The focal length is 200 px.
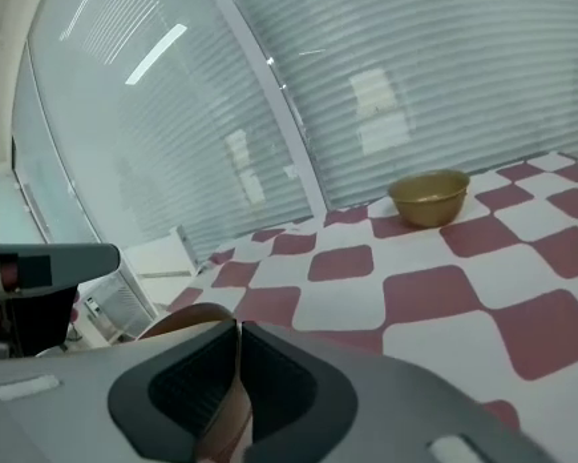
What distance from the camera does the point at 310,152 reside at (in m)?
0.386

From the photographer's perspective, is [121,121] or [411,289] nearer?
[411,289]

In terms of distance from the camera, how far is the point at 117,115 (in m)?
0.420

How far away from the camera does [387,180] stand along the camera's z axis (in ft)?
1.273

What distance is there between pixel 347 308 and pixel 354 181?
28.6cm

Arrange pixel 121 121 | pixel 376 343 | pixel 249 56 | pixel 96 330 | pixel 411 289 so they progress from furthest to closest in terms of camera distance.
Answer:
pixel 96 330
pixel 121 121
pixel 249 56
pixel 411 289
pixel 376 343

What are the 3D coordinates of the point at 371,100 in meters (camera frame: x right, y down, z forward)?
(0.159, -0.234, 0.327)

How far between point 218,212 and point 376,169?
1.278 feet

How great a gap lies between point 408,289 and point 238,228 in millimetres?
425

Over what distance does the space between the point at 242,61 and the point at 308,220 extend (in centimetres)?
35.4

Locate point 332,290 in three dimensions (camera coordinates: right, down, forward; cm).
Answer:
(4.9, 6.4, 21.9)

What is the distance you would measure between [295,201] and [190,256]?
0.277 m

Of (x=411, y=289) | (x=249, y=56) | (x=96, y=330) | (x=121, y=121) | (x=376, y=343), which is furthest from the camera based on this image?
(x=96, y=330)

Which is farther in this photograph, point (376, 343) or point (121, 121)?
point (121, 121)

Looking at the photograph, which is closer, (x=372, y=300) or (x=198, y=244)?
(x=372, y=300)

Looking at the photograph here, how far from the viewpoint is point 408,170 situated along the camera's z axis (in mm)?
370

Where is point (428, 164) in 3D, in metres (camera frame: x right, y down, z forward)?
(0.273, -0.125, 0.353)

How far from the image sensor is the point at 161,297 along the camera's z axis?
0.558 meters

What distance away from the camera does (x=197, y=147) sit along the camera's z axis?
0.433 meters

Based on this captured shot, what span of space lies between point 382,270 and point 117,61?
2.610ft

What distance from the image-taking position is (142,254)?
501mm

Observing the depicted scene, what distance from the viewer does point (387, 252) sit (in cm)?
24.2

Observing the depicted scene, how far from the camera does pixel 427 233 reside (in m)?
0.240
